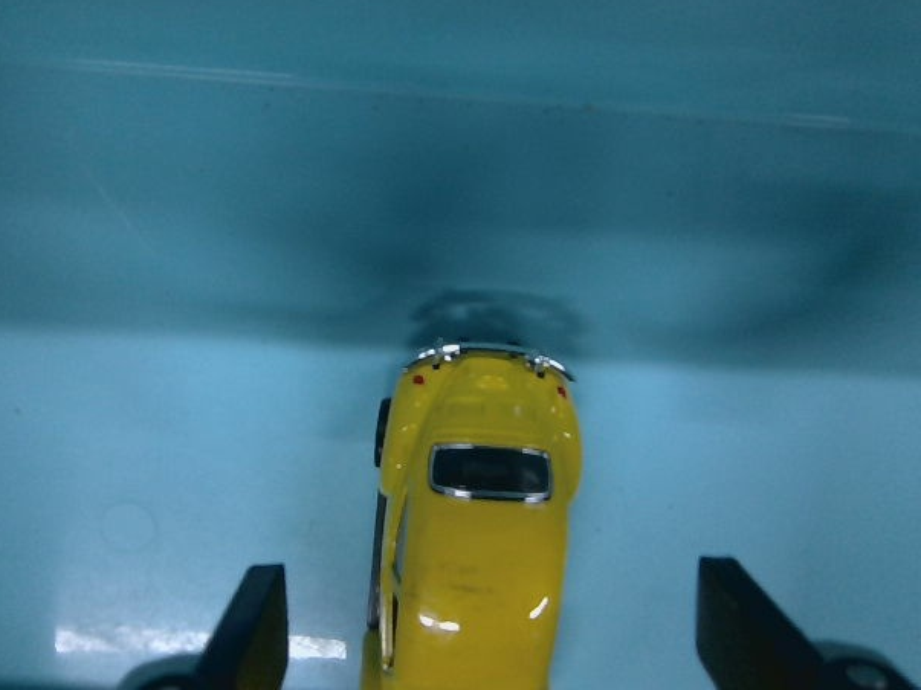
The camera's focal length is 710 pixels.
Q1. Please give the three-axis offset from the jaws to the yellow beetle car @ <471, 553>. Tell me briefly.
A1. Travel 0.2 inches to the left, 0.6 inches up and 0.8 inches back.

